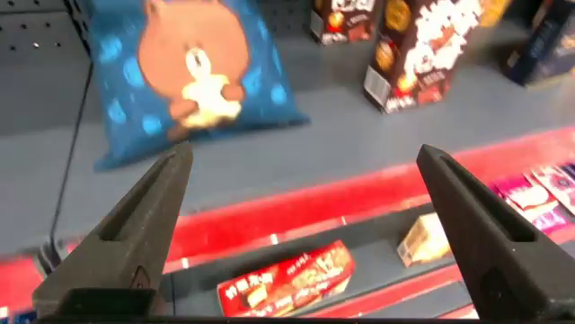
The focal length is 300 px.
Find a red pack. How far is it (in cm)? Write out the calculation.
Position in the image: (288, 286)
Opposite edges: (223, 310), (354, 262)
Size in the image = √((354 − 223)² + (310 − 262)²) = 140 px
Physical size ≈ 23.4 cm
Distance from the camera = focal length × physical size ÷ size in the image = 300 × 23.4 ÷ 140 = 50.1 cm
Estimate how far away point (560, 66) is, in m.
0.373
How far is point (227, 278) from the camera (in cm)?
59.7
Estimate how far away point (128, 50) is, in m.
0.213
